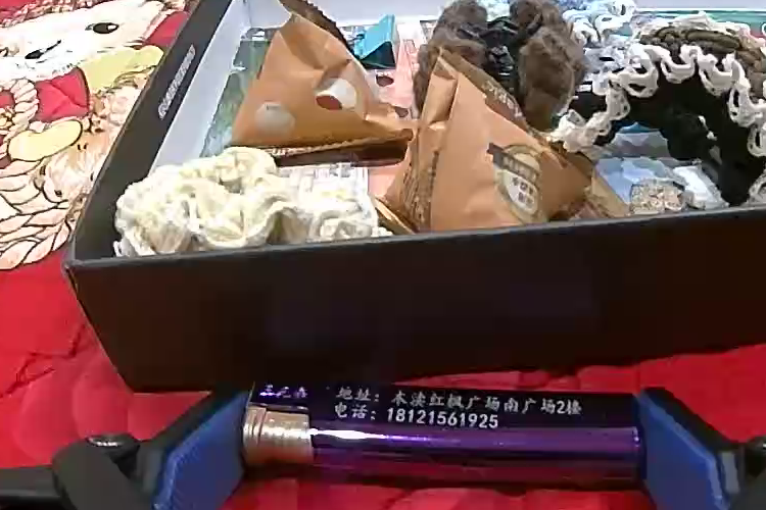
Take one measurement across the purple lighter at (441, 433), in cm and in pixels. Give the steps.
Actual span ≈ 1.9 cm
Opposite edges: (440, 483), (443, 388)
Span in the image = sqrt((443 - 440)^2 + (483 - 388)^2) = 95 px
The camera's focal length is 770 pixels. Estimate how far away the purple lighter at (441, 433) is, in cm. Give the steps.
Depth = focal length * actual span / span in the image = 770 * 1.9 / 95 = 15.4 cm
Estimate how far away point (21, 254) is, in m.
0.211
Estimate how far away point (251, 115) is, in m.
0.232
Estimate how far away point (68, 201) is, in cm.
23.2
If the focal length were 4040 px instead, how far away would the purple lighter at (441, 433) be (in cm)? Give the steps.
Depth = focal length * actual span / span in the image = 4040 * 1.9 / 95 = 80.8 cm
